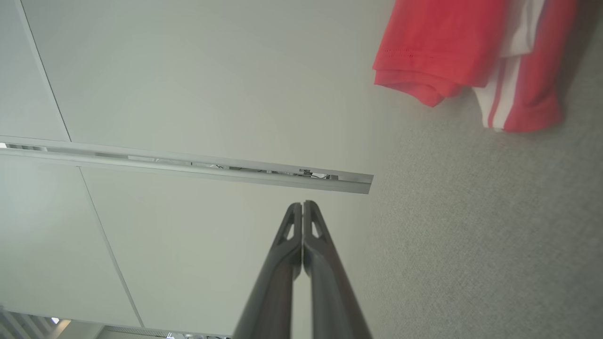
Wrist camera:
Prompt: Please give distance of pixel x=184, y=198 from pixel x=62, y=166.
[1] 84.9 centimetres
[2] 19.8 centimetres
[3] 41.1 centimetres
Response: 3

Prompt: Is pixel x=91, y=202 in front of pixel x=76, y=308, as seen from the camera?
[1] No
[2] Yes
Response: 2

Prompt: Depth estimate for pixel x=184, y=198, please.
[1] 79.3 centimetres
[2] 49.2 centimetres
Response: 1

